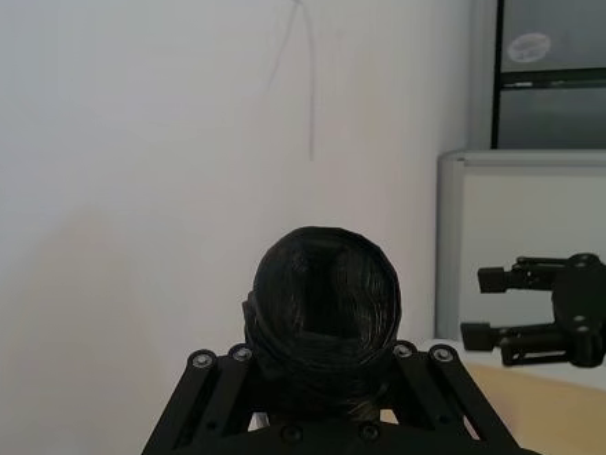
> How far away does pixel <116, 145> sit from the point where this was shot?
Around 211 millimetres.
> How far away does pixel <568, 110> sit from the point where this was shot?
Around 1102 millimetres.
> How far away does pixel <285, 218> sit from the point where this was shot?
Around 364 millimetres.
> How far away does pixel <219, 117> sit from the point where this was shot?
Around 274 millimetres.
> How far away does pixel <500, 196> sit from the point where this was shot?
Around 840 millimetres.
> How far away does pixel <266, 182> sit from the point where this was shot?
Around 330 millimetres.
